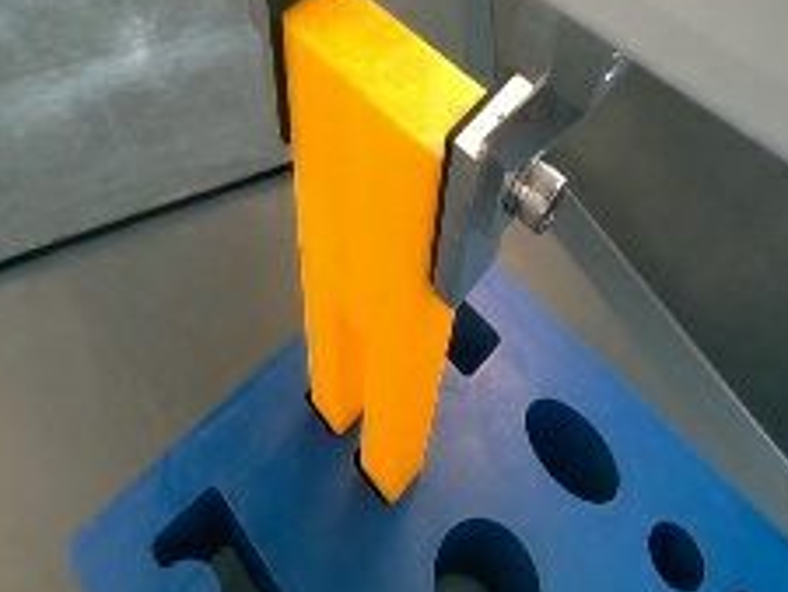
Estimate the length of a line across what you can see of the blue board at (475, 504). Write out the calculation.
Actual size ≈ 27.4 cm
Edge pixels: (113, 504), (747, 504)
Size in the image = 747 - 113 = 634 px
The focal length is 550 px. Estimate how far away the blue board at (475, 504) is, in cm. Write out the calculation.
Distance from the camera = focal length * actual size / size in the image = 550 * 27.4 / 634 = 23.8 cm
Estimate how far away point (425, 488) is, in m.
0.24
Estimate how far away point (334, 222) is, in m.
0.16
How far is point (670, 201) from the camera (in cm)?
34.7
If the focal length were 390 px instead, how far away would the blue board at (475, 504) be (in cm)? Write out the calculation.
Distance from the camera = focal length * actual size / size in the image = 390 * 27.4 / 634 = 16.9 cm
